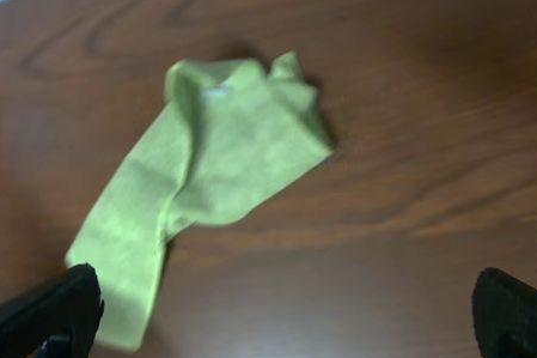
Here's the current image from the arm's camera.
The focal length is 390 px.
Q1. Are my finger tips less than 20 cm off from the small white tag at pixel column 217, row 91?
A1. no

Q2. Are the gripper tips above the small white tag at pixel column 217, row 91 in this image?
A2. no

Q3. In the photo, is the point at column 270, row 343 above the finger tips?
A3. no

